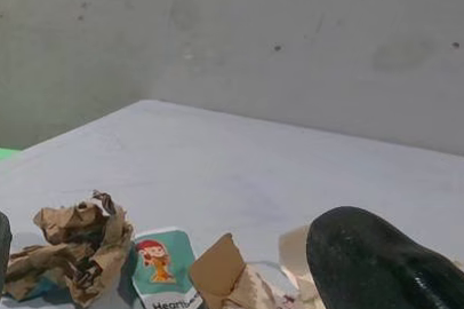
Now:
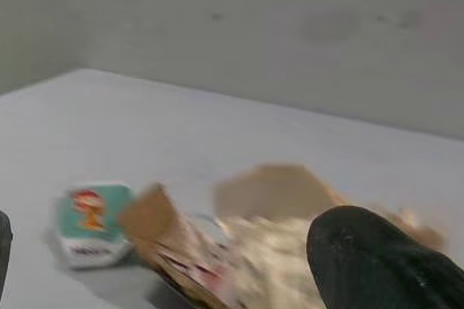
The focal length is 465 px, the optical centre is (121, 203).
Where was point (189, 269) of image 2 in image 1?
out of view
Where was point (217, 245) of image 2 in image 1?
[286, 298]
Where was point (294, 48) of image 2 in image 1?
[359, 76]
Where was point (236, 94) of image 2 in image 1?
[298, 123]
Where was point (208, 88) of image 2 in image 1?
[269, 118]
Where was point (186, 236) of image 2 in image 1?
[255, 289]
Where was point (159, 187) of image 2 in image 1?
[229, 237]
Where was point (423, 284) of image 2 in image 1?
on the gripper
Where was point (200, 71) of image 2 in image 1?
[261, 101]
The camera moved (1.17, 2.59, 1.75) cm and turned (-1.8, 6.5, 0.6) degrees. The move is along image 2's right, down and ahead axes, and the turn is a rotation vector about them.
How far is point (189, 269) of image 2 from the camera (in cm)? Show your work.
Same point in image 1: out of view, so can't triangulate
Depth ~ 25.0 cm
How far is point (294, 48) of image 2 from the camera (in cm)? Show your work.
Same point in image 1: (359, 76)
Lens distortion: small
Corrected for the turn = (359, 76) rotated by (1.8, -6.5, -0.6) degrees = (296, 65)
Shift in y = 65 - 48 = 17 px
Pixels from centre = 65 - 203 = -138 px
Depth = (focal length * move down - pixels from centre * move ahead) / shift = (465 * 2.59 - (-138) * 1.75) / 17 = (1204.35 - (-241.5)) / 17 = 1445.85 / 17 = 85.0 cm
